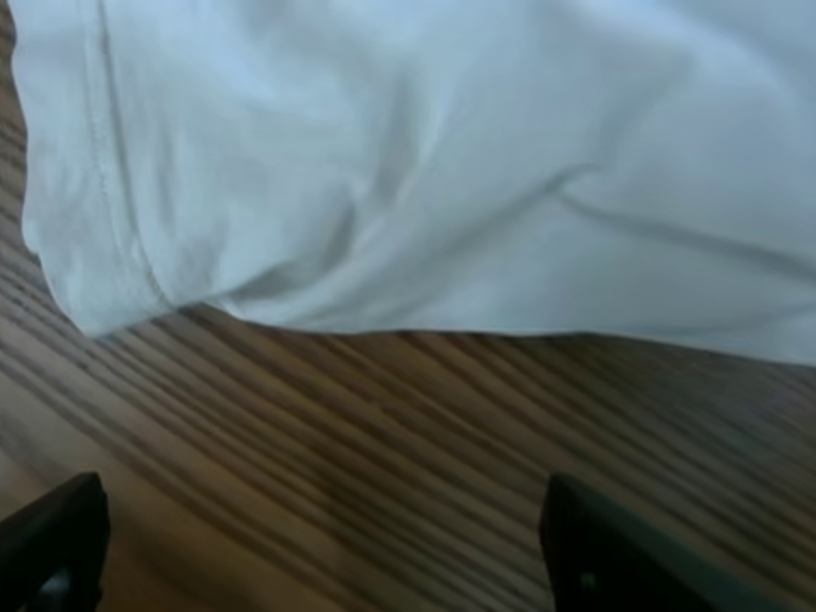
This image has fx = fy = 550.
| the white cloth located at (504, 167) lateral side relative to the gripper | right |
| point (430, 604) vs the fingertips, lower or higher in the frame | lower |
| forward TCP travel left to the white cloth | 85 mm |
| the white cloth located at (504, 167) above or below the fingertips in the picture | above |
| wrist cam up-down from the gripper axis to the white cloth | up 39 mm |
